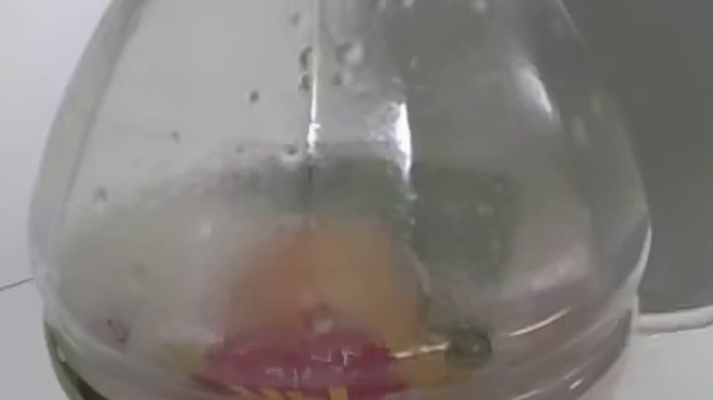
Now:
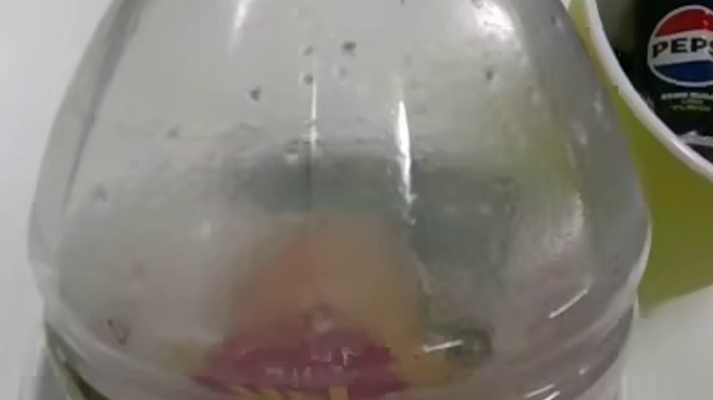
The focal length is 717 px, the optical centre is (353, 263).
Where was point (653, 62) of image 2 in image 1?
out of view
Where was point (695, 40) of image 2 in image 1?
out of view
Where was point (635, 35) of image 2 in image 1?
out of view
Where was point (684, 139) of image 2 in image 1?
out of view
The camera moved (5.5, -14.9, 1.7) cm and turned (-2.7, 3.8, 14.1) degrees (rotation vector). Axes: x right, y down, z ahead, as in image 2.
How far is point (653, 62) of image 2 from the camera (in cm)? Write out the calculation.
In image 1: out of view, so can't triangulate
Depth by eye ≈ 40.5 cm
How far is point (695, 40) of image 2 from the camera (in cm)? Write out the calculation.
In image 1: out of view, so can't triangulate
Depth by eye ≈ 39.8 cm
